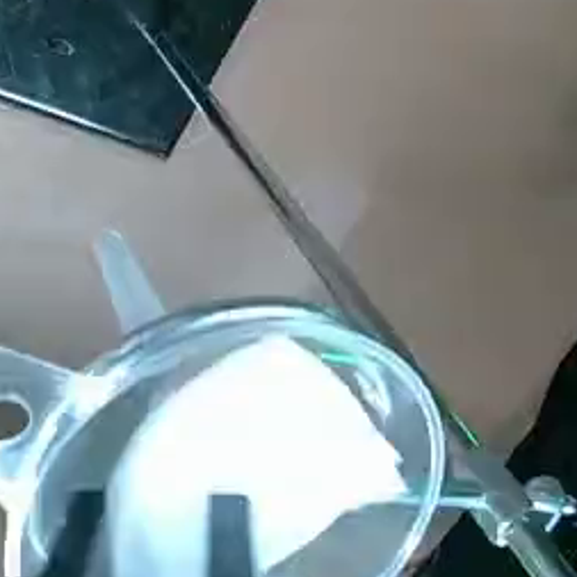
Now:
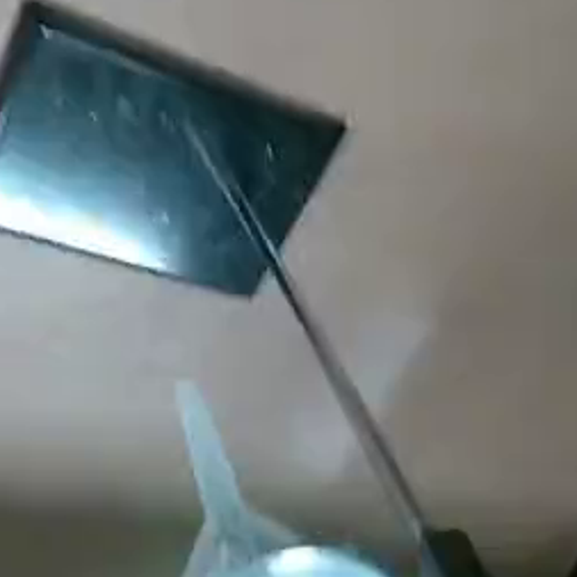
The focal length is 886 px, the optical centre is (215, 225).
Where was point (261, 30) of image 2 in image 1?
out of view
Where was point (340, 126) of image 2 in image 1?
out of view
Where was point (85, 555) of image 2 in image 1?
out of view
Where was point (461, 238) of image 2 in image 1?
[400, 99]
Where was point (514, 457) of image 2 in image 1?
[444, 354]
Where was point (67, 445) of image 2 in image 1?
out of view
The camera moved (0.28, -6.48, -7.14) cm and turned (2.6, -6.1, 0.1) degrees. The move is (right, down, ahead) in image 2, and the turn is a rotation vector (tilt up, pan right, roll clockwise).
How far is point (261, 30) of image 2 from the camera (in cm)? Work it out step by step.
In image 1: out of view, so can't triangulate
Depth ≈ 50.1 cm
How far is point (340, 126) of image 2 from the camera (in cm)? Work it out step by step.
In image 1: out of view, so can't triangulate
Depth ≈ 53.7 cm
